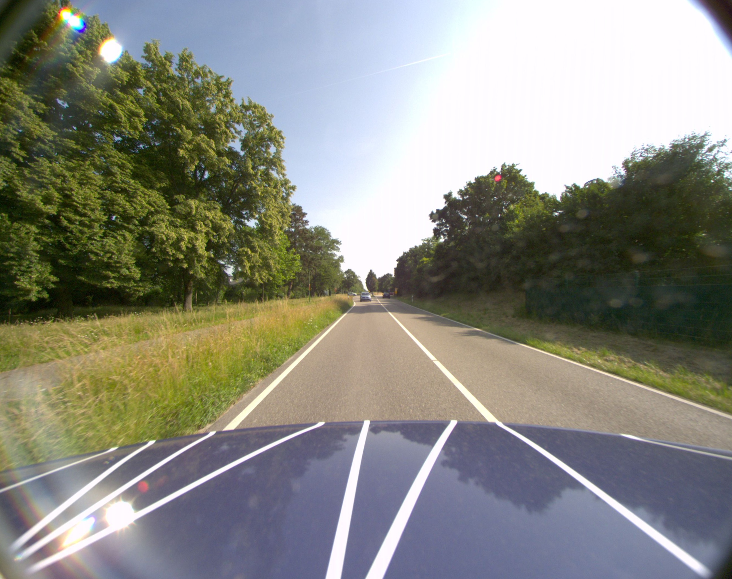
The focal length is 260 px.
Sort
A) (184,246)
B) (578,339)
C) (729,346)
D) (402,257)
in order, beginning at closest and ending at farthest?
(729,346) < (578,339) < (184,246) < (402,257)

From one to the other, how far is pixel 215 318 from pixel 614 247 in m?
20.7

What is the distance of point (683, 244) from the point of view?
439 inches

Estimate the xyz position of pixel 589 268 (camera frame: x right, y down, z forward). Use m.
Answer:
(10.71, -1.17, 12.41)

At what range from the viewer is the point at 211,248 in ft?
67.9

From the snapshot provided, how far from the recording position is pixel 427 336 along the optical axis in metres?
9.19

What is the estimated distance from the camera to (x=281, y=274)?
3041cm

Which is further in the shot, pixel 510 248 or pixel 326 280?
pixel 326 280

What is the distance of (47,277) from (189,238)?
587cm

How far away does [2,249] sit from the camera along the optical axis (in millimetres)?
10337

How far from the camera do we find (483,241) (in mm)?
23379

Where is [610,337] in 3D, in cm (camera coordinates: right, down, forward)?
(719, 134, 759)

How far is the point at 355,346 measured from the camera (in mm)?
7747

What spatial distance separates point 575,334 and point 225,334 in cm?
1058

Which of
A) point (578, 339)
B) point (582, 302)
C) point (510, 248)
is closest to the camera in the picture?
point (578, 339)

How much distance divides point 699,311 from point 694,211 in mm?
8192

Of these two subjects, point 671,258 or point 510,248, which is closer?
point 671,258

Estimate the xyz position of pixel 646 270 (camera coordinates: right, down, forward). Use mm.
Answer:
(12360, -960, 11370)

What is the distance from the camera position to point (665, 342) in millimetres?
6476

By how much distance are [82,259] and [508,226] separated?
80.4ft

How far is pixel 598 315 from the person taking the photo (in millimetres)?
8433

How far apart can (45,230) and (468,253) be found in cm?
2704
